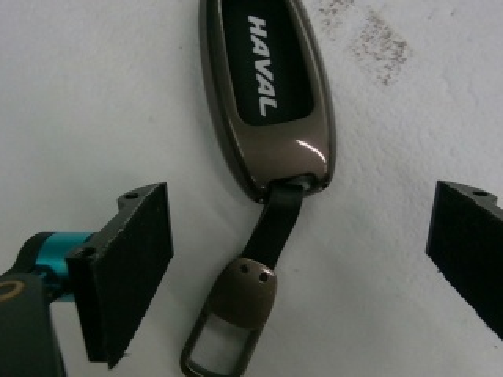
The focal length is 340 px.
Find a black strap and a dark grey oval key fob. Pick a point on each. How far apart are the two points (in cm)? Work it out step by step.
Black strap: pixel (279, 215), depth ≈ 10.9 cm
Dark grey oval key fob: pixel (264, 79), depth ≈ 11.6 cm
Offset across the image ≈ 4.6 cm
Depth offset = 11.6 - 10.9 = 0.7 cm
Distance = √(offset across the image² + depth offset²) = √(4.6² + 0.7²) = 4.7 cm
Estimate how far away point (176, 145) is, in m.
0.123
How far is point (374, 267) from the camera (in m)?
0.122
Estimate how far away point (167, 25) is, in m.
0.129
